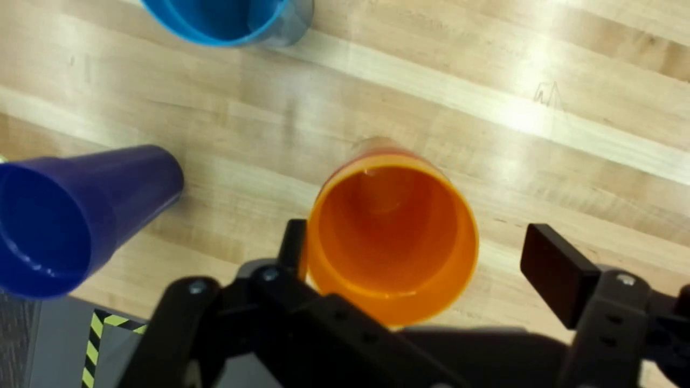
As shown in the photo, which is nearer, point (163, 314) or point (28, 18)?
point (163, 314)

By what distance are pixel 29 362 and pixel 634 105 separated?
2.201 metres

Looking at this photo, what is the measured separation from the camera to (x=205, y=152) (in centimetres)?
37.8

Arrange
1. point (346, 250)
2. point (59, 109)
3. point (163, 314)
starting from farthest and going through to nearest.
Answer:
point (59, 109), point (346, 250), point (163, 314)

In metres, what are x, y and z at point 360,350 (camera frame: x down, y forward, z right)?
(0.032, 0.080, 0.003)

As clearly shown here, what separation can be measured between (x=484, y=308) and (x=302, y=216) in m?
0.208

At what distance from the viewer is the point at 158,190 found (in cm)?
32.8

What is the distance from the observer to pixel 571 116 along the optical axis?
34.9 centimetres

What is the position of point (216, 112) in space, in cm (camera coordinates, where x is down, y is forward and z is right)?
(-7.6, 36.6, -11.9)

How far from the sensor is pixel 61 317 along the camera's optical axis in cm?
159.0

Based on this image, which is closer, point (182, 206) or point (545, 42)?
point (545, 42)

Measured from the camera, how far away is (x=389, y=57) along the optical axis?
34.4 centimetres

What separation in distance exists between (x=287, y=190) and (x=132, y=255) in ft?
0.592

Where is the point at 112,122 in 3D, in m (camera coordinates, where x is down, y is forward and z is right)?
(-0.068, 0.375, -0.221)

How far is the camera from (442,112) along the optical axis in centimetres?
35.4

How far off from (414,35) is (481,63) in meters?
0.063

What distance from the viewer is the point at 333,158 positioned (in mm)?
372

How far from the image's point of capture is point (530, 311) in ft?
1.316

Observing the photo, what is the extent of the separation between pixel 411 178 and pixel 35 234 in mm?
287

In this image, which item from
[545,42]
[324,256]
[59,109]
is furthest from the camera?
[59,109]

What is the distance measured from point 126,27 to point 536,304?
0.468 metres

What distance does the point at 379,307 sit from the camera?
222 mm

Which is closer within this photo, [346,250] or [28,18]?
[346,250]
